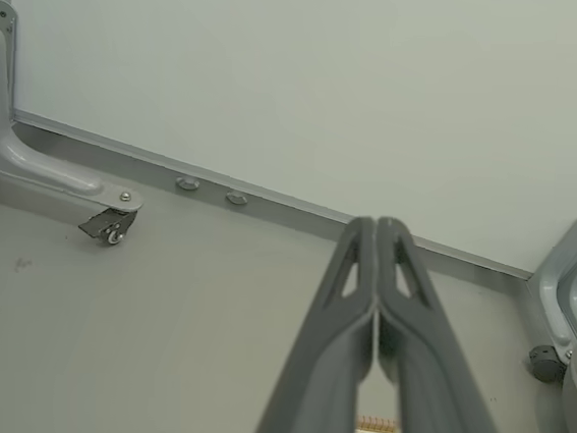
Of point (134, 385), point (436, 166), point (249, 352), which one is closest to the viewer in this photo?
point (134, 385)

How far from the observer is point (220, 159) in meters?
0.803

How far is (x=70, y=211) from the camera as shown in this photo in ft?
2.364

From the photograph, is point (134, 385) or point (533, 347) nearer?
point (134, 385)

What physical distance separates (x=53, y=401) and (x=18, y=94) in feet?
1.471

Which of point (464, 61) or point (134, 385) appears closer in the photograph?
point (134, 385)

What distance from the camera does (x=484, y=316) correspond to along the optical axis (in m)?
0.869

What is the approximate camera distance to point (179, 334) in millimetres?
661

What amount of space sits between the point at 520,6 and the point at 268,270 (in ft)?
1.738

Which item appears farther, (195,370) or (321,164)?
(321,164)

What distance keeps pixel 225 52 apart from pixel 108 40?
6.13 inches

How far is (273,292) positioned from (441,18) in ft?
1.512

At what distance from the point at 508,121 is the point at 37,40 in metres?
0.679

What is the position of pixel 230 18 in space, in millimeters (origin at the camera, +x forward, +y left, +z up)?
(673, 75, 262)

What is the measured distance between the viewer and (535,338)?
0.861 meters

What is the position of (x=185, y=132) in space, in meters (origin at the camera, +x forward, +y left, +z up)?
(0.779, 0.152, 0.126)

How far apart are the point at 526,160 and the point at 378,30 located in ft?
1.060

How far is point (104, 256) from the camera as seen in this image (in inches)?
28.51

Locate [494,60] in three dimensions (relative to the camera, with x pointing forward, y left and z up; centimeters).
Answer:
(67.3, -29.2, 22.2)

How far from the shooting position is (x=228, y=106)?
0.748 m

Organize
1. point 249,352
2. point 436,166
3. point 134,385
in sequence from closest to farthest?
point 134,385 < point 249,352 < point 436,166

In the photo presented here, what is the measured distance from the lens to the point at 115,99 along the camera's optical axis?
29.74 inches

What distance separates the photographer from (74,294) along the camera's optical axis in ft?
2.170
